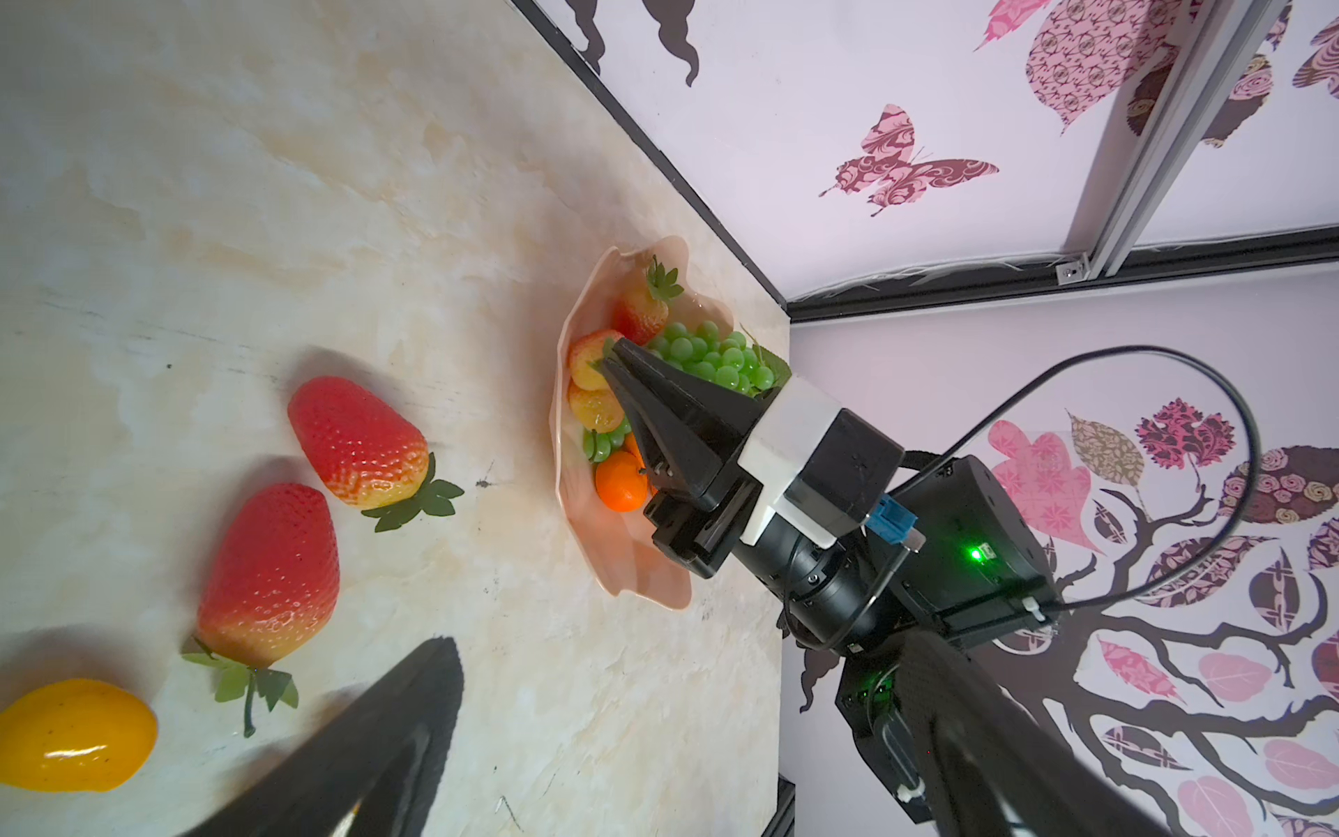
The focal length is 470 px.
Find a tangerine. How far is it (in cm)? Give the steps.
Pixel: (621, 483)
Edges: (612, 454), (631, 512)
Span in the image = √((631 − 612)² + (512 − 454)²) = 61 px
Actual span ≈ 4.2 cm
Depth = focal length × actual span ÷ span in the image = 470 × 4.2 ÷ 61 = 32.4 cm
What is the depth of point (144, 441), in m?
0.16
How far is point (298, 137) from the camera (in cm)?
20.1
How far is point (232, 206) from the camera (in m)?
0.18
